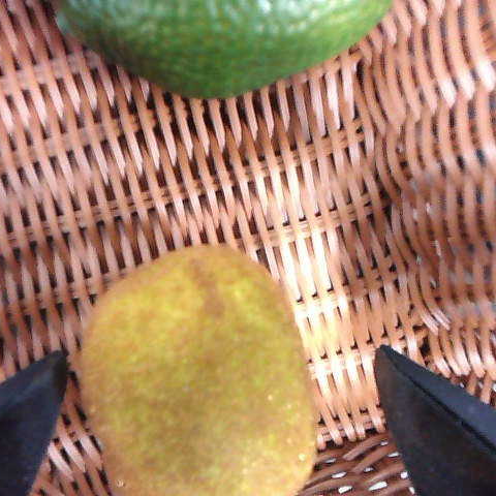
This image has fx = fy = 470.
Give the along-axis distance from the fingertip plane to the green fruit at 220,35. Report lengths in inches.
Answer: 0.3 in.
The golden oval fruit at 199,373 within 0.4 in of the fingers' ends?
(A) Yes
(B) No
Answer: (B) No
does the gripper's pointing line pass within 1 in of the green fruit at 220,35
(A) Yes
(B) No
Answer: (B) No
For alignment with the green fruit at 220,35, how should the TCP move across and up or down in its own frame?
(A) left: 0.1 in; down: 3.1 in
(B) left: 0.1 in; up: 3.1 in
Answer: (B) left: 0.1 in; up: 3.1 in
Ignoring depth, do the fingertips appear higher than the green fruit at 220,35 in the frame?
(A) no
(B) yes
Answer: (A) no
